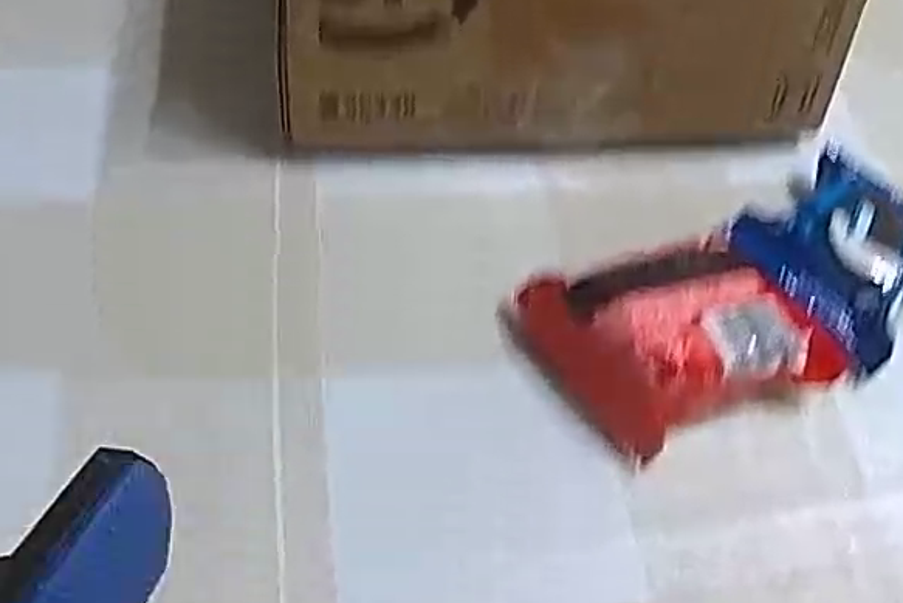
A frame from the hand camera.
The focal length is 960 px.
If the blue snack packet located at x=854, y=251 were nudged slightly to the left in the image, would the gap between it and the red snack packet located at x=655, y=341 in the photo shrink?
yes
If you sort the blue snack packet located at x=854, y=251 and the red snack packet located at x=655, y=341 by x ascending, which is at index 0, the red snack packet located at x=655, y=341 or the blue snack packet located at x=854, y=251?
the red snack packet
